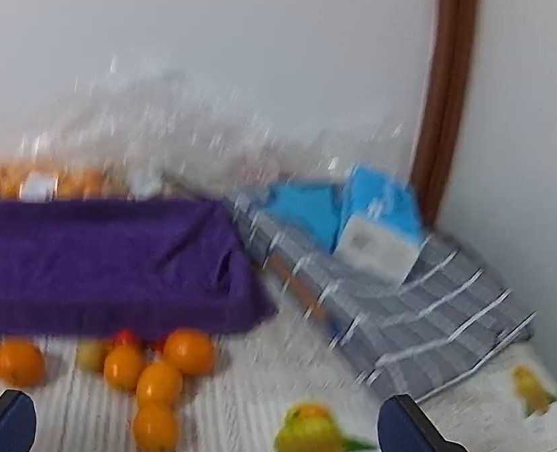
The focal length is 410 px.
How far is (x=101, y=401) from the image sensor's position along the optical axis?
264mm

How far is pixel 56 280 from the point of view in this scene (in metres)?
0.37

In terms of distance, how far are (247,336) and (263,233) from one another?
0.12 meters

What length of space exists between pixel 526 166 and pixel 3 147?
31.91 inches

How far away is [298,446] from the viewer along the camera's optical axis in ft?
0.85

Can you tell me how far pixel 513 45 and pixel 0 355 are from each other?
74.6 cm

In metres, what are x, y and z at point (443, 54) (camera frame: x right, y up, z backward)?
(0.296, 0.301, -0.638)

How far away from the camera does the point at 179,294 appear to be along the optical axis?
375mm

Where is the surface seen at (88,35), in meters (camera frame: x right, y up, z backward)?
(-0.270, 0.299, -0.531)

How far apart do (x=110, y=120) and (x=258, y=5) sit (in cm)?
28.9

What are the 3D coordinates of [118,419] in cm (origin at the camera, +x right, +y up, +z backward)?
(-11.0, -13.6, -25.2)

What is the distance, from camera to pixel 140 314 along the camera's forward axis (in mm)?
319

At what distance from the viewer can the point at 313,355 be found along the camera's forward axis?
34.6 cm

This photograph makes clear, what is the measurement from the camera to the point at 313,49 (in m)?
0.63

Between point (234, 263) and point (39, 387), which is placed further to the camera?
point (234, 263)

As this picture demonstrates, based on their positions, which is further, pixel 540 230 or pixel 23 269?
pixel 540 230

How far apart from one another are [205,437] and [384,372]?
0.470 feet

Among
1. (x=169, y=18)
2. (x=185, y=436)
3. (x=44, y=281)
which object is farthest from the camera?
(x=169, y=18)

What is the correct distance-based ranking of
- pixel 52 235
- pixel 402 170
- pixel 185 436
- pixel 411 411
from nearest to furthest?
pixel 411 411, pixel 185 436, pixel 52 235, pixel 402 170

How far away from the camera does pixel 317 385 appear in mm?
315

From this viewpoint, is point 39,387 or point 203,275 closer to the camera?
point 39,387

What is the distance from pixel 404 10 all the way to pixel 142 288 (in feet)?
2.01

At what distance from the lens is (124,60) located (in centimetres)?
56.4
